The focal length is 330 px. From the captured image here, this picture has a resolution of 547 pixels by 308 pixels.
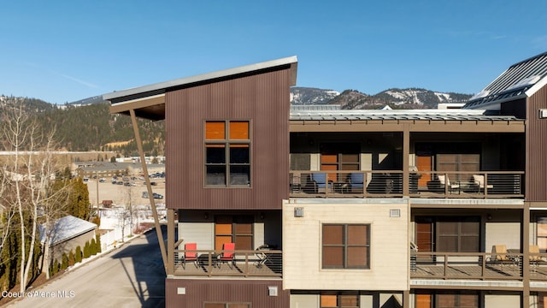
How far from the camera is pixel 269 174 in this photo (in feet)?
38.1

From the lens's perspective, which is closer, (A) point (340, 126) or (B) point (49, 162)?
(A) point (340, 126)

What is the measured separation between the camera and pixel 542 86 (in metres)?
11.5

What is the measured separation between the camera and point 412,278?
461 inches

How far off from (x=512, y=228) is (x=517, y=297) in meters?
2.66

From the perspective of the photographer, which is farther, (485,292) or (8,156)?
(8,156)

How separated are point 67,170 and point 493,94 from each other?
65090mm

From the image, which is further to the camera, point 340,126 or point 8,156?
point 8,156

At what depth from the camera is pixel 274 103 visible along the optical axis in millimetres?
11641

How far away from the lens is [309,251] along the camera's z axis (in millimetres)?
11727

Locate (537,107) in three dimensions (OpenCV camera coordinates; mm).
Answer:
(9380, -1657, 11633)

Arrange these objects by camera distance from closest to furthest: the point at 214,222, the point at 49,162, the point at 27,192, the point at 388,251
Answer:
the point at 388,251
the point at 214,222
the point at 49,162
the point at 27,192

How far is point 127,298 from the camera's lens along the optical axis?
1798 centimetres

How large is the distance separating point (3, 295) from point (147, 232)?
60.3ft

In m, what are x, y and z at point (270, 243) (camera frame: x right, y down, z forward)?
(-0.12, 3.73, 13.64)

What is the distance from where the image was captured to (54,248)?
24.8 meters

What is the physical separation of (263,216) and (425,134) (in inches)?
298

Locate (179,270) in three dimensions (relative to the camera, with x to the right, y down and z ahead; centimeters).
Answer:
(-358, 442, 1239)

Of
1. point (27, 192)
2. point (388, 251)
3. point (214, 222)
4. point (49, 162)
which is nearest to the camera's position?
point (388, 251)

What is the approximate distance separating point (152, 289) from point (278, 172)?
13.0 m

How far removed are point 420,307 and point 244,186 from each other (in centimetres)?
880

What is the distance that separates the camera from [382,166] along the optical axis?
13.9 meters

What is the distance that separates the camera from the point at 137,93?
38.7 feet
